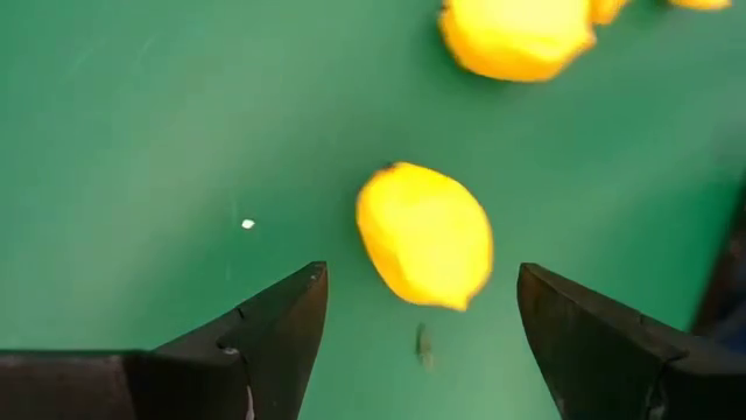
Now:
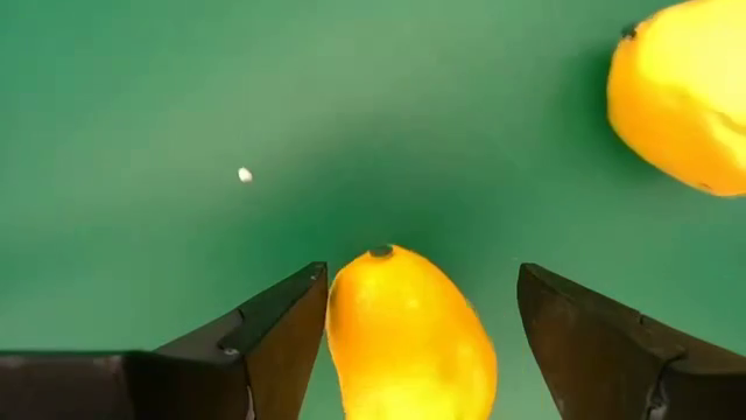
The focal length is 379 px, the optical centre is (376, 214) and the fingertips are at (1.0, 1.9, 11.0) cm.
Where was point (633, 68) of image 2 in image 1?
[457, 26]
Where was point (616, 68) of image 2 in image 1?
[447, 30]
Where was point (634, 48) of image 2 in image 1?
[452, 14]
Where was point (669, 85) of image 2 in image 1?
[485, 30]
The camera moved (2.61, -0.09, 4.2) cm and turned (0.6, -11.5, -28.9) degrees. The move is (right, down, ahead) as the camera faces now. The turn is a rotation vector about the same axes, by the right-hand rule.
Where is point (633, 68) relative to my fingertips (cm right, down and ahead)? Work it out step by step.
In image 1: (457, 26)
Lens distortion: small
With the camera's turn undone = (457, 26) rotated by (-0.6, 11.5, 28.9) degrees = (627, 102)
Parallax in y = 102 - 68 = 34 px
Pixels from centre = 102 - 214 = -112 px
Depth = (focal length * move down - pixels from centre * move ahead) / parallax = (379 * (-0.09) - (-112) * 4.2) / 34 = (-34.11 - (-470.4)) / 34 = 436.29 / 34 = 12.8 cm
Right of the camera = (x - centre x) * depth / focal length = (633 - 376) * 12.8 / 379 = 8.7 cm
Down from the camera = (y - centre y) * depth / focal length = (68 - 214) * 12.8 / 379 = -4.9 cm
Offset = (right, down, depth) - fingertips = (8.7, -4.9, 12.8) - (1.0, 1.9, 11.0) = (7.7, -6.8, 1.8) cm
Between the fingers? no
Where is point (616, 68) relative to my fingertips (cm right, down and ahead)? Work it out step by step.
In image 1: (447, 30)
Lens distortion: small
With the camera's turn undone = (447, 30) rotated by (-0.6, 11.5, 28.9) degrees = (615, 101)
Parallax in y = 101 - 68 = 33 px
Pixels from centre = 101 - 214 = -113 px
Depth = (focal length * move down - pixels from centre * move ahead) / parallax = (379 * (-0.09) - (-113) * 4.2) / 33 = (-34.11 - (-474.6)) / 33 = 440.49 / 33 = 13.3 cm
Right of the camera = (x - centre x) * depth / focal length = (616 - 376) * 13.3 / 379 = 8.4 cm
Down from the camera = (y - centre y) * depth / focal length = (68 - 214) * 13.3 / 379 = -5.1 cm
Offset = (right, down, depth) - fingertips = (8.4, -5.1, 13.3) - (1.0, 1.9, 11.0) = (7.4, -7.0, 2.3) cm
Between the fingers? no
